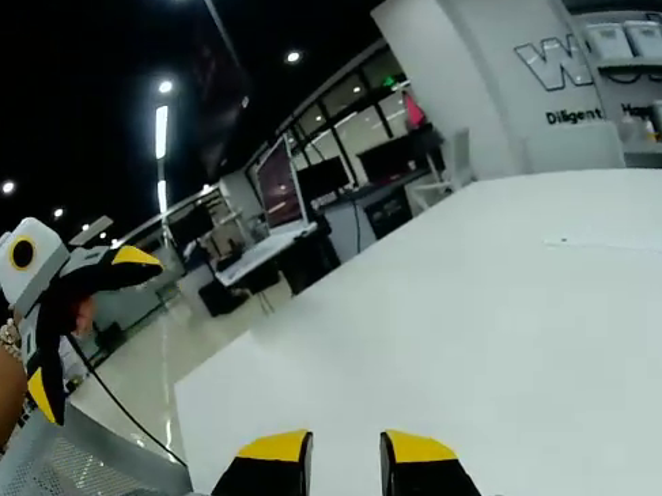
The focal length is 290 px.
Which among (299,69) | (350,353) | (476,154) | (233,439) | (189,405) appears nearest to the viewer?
(233,439)

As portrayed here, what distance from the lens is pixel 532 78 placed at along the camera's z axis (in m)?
1.456

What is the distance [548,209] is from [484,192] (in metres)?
0.344

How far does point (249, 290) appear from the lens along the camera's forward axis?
132.21 inches

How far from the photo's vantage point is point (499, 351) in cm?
22.8

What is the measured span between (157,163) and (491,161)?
398.0 cm

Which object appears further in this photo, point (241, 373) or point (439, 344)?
point (241, 373)

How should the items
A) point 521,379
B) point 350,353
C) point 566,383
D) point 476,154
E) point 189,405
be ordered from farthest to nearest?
point 476,154
point 189,405
point 350,353
point 521,379
point 566,383

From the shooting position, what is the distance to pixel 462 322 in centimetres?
29.7

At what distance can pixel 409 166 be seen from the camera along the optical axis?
2.490 metres

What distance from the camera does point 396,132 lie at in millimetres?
3188

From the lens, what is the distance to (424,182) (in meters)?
2.197

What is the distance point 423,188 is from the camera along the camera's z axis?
5.904 ft

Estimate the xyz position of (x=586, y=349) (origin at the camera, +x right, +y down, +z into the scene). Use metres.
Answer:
(0.225, 0.080, 0.166)

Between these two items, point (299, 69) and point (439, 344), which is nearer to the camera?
point (439, 344)

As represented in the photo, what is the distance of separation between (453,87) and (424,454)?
232.4cm

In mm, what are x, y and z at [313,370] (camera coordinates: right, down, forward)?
(-23, 152, 337)

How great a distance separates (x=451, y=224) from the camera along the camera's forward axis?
64.1cm

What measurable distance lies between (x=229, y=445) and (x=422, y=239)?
1.813 feet

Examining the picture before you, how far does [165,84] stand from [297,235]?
263.6 centimetres

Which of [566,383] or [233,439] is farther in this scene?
[233,439]

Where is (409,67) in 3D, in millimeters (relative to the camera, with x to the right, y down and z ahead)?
(624, -1554, 2022)

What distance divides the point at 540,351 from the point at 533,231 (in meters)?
0.306
